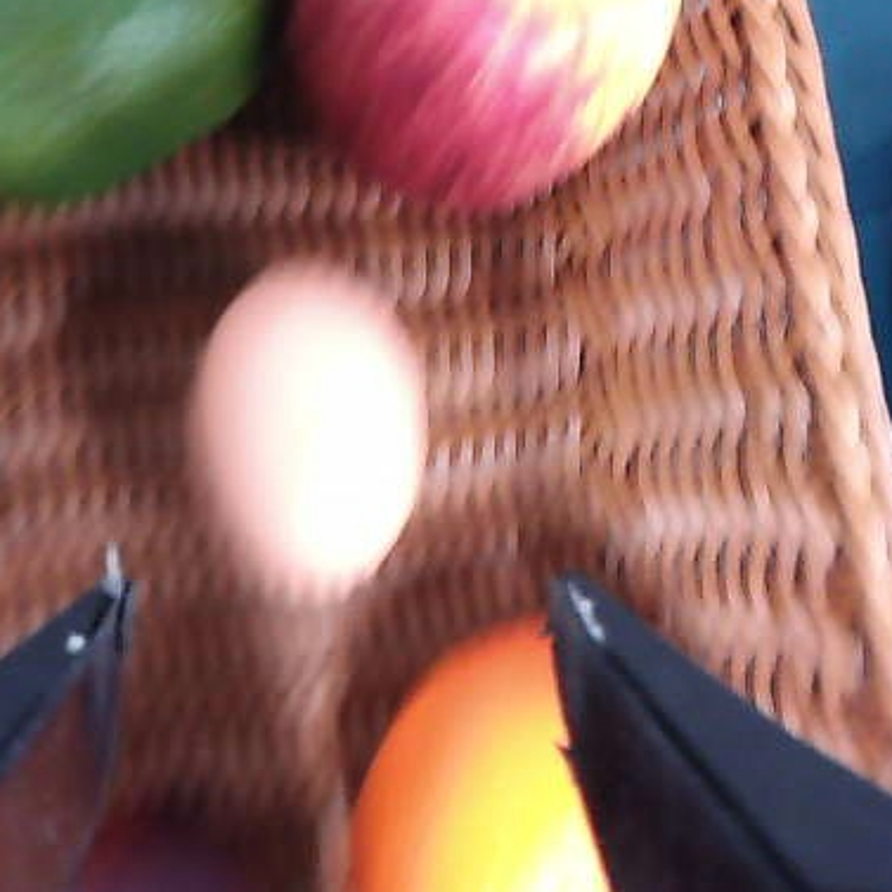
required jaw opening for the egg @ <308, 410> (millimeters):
46
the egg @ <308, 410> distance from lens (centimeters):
19.7
